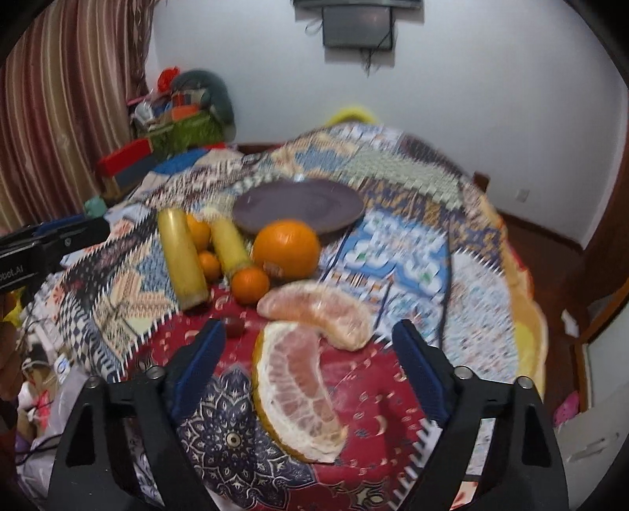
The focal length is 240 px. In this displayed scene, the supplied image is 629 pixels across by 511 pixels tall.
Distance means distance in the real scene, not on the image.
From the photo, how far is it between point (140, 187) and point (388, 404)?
1159 mm

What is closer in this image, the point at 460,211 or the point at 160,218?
the point at 160,218

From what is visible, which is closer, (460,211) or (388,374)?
(388,374)

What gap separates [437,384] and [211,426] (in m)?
0.154

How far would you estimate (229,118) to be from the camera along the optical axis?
58.71 inches

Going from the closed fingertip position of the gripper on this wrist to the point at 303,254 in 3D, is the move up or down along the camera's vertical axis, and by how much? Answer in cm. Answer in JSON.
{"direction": "up", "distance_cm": 4.2}

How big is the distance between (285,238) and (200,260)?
10.3 cm

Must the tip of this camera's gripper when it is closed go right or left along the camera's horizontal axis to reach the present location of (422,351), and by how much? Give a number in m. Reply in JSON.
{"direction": "right", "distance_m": 0.041}

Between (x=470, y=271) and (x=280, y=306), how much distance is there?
9.26 inches

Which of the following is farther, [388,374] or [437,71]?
[437,71]

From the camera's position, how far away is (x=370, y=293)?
9.14 inches

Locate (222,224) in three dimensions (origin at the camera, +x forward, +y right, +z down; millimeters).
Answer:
(292, -107, -45)

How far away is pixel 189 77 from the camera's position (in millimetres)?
1211

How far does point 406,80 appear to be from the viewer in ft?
3.361

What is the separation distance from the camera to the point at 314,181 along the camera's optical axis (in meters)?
0.415

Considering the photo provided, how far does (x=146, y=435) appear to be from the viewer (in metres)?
0.040

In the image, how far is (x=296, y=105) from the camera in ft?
4.448

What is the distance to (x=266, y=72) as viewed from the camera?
1228 millimetres

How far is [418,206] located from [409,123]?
47.62 inches

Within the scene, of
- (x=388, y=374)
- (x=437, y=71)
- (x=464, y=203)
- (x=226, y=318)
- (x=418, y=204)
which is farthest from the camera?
(x=437, y=71)

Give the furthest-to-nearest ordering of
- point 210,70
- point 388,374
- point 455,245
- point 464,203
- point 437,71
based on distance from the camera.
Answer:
point 210,70 → point 437,71 → point 464,203 → point 455,245 → point 388,374

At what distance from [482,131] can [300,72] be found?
1.176 metres

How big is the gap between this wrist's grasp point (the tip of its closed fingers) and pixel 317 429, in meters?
0.071

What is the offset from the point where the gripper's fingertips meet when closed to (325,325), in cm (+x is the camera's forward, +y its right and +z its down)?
(7.0, 1.4, 1.8)

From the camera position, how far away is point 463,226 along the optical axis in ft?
1.044

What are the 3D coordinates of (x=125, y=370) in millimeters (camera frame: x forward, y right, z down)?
(165, -172, 104)

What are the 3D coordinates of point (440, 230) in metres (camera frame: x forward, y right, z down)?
(0.322, 0.197, -0.044)
